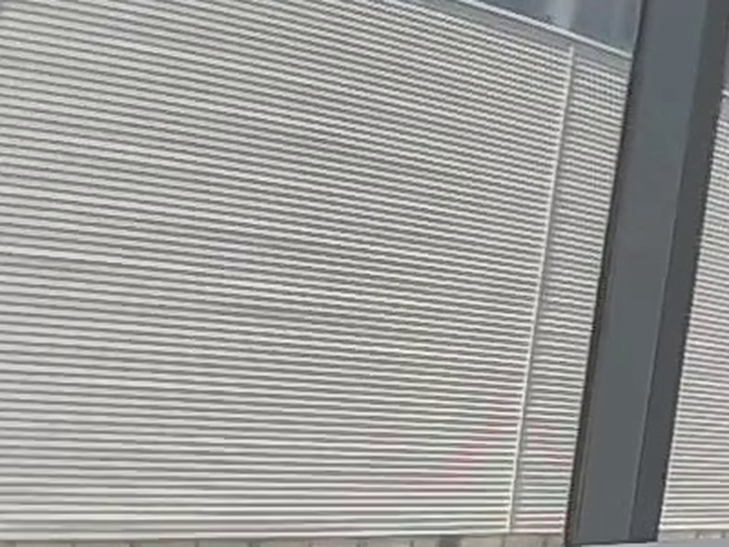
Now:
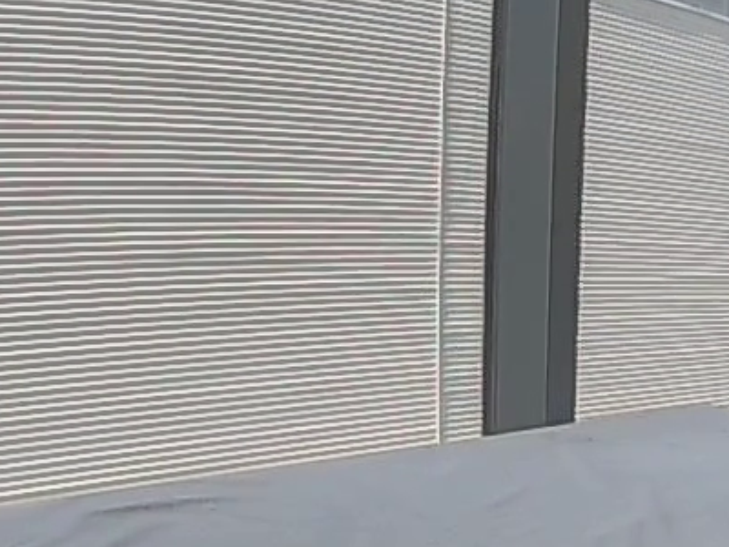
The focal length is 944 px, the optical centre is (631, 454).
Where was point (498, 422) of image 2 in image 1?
[583, 522]
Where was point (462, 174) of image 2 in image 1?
[570, 270]
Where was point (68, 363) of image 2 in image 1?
[163, 411]
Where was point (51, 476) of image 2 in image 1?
[131, 520]
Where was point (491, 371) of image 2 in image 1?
[581, 465]
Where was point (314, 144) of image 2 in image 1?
[430, 226]
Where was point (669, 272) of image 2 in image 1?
out of view
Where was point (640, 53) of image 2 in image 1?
out of view
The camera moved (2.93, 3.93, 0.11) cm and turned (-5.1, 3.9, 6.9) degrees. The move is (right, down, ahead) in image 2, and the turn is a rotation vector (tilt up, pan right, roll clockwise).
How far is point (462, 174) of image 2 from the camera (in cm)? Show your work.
In image 1: (570, 270)
Lens distortion: too large to triangulate
Depth: about 153.7 cm
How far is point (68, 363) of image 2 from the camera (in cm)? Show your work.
In image 1: (163, 411)
Lens distortion: too large to triangulate
Depth: about 112.4 cm
